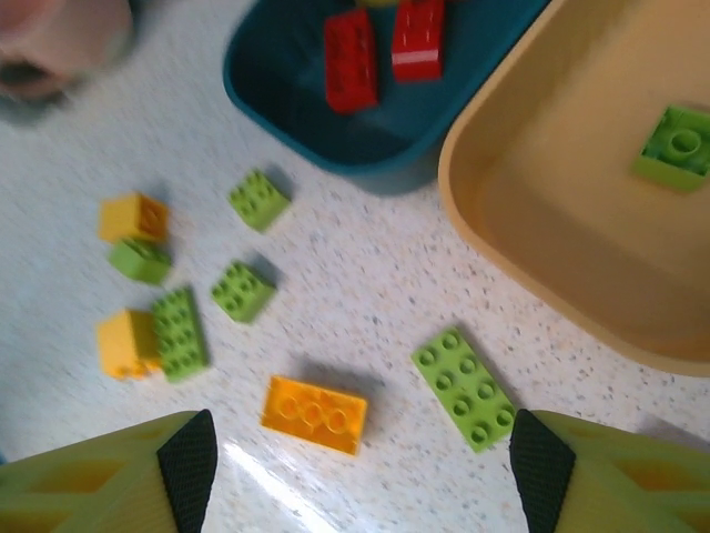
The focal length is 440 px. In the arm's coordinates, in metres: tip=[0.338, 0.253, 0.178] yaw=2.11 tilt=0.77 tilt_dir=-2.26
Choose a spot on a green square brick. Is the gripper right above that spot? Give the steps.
Green square brick: pixel (676, 146)
Where the gripper would land: (451, 402)
Error right in the image ~ 0.121 m
Error up in the image ~ 0.124 m
Image right, in the arm's axes = (cos(yaw), sin(yaw)) = (cos(2.11), sin(2.11)) = (-0.513, 0.858)
Image up, in the arm's axes = (-sin(yaw), cos(yaw)) = (-0.858, -0.513)
Move = error right * image right + error up * image up = 0.121 * (-0.513, 0.858) + 0.124 * (-0.858, -0.513) = (-0.168, 0.040) m
Target = tip + move = (0.338, 0.253) + (-0.168, 0.040) = (0.170, 0.293) m
Distance to move = sqrt((-0.168)**2 + 0.040**2) = 0.173 m
Lined up (within 0.02 m)? 0.173 >= 0.02, so no
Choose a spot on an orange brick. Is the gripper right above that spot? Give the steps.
Orange brick: pixel (313, 414)
Where the gripper would land: (451, 402)
Error right in the image ~ -0.079 m
Error up in the image ~ -0.007 m
Image right, in the arm's axes = (cos(yaw), sin(yaw)) = (cos(2.11), sin(2.11)) = (-0.513, 0.858)
Image up, in the arm's axes = (-sin(yaw), cos(yaw)) = (-0.858, -0.513)
Move = error right * image right + error up * image up = -0.079 * (-0.513, 0.858) + (-0.007) * (-0.858, -0.513) = (0.047, -0.064) m
Target = tip + move = (0.338, 0.253) + (0.047, -0.064) = (0.385, 0.189) m
Distance to move = sqrt(0.047**2 + (-0.064)**2) = 0.079 m
Lined up (within 0.02 m)? 0.079 >= 0.02, so no
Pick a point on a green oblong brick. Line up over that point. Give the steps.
Green oblong brick: pixel (465, 386)
Where the gripper would land: (451, 402)
Error right in the image ~ 0.008 m
Error up in the image ~ 0.008 m
Image right, in the arm's axes = (cos(yaw), sin(yaw)) = (cos(2.11), sin(2.11)) = (-0.513, 0.858)
Image up, in the arm's axes = (-sin(yaw), cos(yaw)) = (-0.858, -0.513)
Move = error right * image right + error up * image up = 0.008 * (-0.513, 0.858) + 0.008 * (-0.858, -0.513) = (-0.011, 0.003) m
Target = tip + move = (0.338, 0.253) + (-0.011, 0.003) = (0.327, 0.256) m
Distance to move = sqrt((-0.011)**2 + 0.003**2) = 0.011 m
Lined up already (within 0.02 m)? 0.011 < 0.02, so yes
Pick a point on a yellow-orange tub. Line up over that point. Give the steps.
Yellow-orange tub: pixel (555, 245)
Where the gripper would land: (451, 402)
Error right in the image ~ 0.062 m
Error up in the image ~ 0.085 m
Image right, in the arm's axes = (cos(yaw), sin(yaw)) = (cos(2.11), sin(2.11)) = (-0.513, 0.858)
Image up, in the arm's axes = (-sin(yaw), cos(yaw)) = (-0.858, -0.513)
Move = error right * image right + error up * image up = 0.062 * (-0.513, 0.858) + 0.085 * (-0.858, -0.513) = (-0.105, 0.010) m
Target = tip + move = (0.338, 0.253) + (-0.105, 0.010) = (0.233, 0.263) m
Distance to move = sqrt((-0.105)**2 + 0.010**2) = 0.105 m
Lined up already (within 0.02 m)? 0.105 >= 0.02, so no
